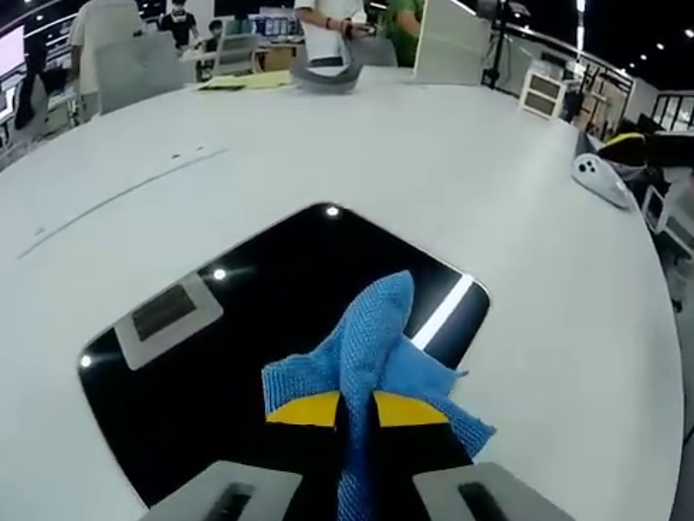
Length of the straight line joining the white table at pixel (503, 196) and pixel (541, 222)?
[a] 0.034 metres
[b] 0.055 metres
[b]
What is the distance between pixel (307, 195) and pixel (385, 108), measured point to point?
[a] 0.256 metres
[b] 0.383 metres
[b]
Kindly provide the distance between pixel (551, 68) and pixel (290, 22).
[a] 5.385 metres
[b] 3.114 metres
[a]
